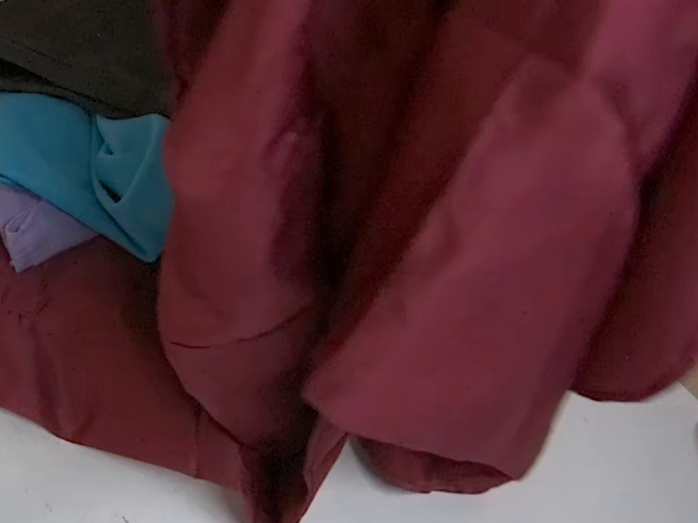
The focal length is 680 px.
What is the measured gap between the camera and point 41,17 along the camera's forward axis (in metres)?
0.461

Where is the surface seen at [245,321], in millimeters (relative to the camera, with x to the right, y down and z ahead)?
(-46, 25, 295)

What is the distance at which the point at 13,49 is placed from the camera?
0.432 m

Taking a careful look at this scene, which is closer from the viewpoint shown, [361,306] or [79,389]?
[361,306]

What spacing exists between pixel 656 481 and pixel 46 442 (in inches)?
18.42

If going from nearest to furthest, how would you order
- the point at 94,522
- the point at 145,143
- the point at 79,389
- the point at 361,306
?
1. the point at 361,306
2. the point at 94,522
3. the point at 79,389
4. the point at 145,143

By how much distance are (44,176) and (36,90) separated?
0.230ft

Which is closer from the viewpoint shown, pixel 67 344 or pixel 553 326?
pixel 553 326

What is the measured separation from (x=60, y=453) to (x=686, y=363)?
10.76 inches

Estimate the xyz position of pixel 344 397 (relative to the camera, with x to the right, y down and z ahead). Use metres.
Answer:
(-0.003, 0.050, 0.269)

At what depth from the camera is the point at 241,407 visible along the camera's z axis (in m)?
0.330

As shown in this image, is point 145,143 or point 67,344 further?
point 145,143

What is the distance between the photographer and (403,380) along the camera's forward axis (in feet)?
0.905

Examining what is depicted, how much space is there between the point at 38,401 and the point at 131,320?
0.076 meters

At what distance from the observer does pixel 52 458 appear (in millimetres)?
304

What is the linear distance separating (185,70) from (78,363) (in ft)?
0.542

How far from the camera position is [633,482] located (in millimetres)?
557

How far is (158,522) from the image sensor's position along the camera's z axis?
0.312m

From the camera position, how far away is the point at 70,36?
0.449m

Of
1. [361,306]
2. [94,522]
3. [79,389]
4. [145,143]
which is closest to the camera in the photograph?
[361,306]

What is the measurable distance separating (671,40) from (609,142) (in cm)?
3.0

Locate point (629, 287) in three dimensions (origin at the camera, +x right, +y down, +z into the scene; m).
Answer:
(0.102, 0.013, 0.296)

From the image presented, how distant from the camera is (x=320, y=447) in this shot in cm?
31.6
